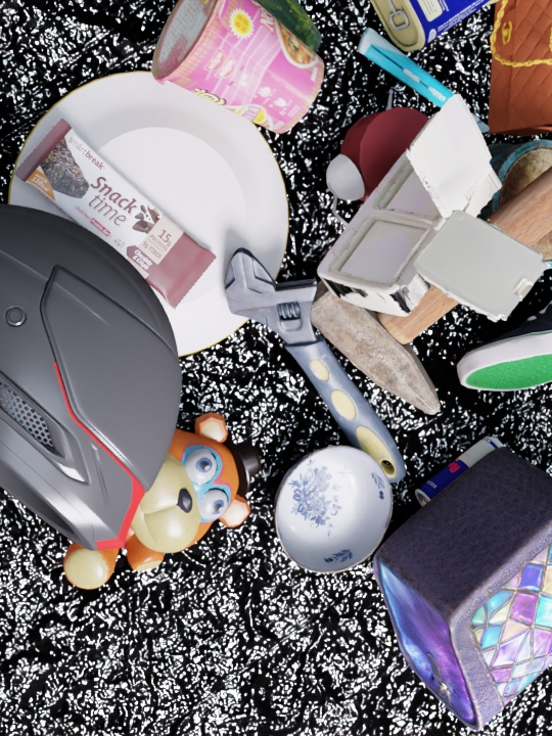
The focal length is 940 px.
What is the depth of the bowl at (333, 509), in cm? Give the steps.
Edge pixels: (333, 446), (333, 573)
Real size parallel to the image plane ≈ 11.4 cm
Size in pixels = 573 - 446 = 127 px
Depth = focal length × real size / size in pixels = 940 × 11.4 / 127 = 84.4 cm
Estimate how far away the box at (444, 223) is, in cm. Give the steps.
Edge pixels: (473, 116), (335, 295)
Real size parallel to the image plane ≈ 16.6 cm
Size in pixels = √((473 - 335)² + (295 - 116)²) = 226 px
Depth = focal length × real size / size in pixels = 940 × 16.6 / 226 = 69.0 cm
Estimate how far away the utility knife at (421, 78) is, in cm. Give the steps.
Edge pixels: (361, 38), (488, 131)
Real size parallel to the image plane ≈ 14.0 cm
Size in pixels = √((488 - 361)² + (131 - 38)²) = 157 px
Depth = focal length × real size / size in pixels = 940 × 14.0 / 157 = 83.8 cm
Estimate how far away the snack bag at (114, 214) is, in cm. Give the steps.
Edge pixels: (37, 145), (198, 280)
Real size parallel to the image plane ≈ 16.2 cm
Size in pixels = √((198 - 37)² + (280 - 145)²) = 210 px
Depth = focal length × real size / size in pixels = 940 × 16.2 / 210 = 72.5 cm
